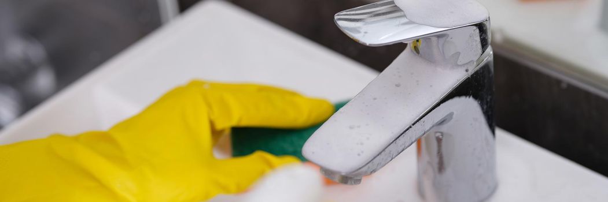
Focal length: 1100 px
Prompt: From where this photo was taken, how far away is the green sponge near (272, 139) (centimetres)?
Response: Somewhere near 67 centimetres.

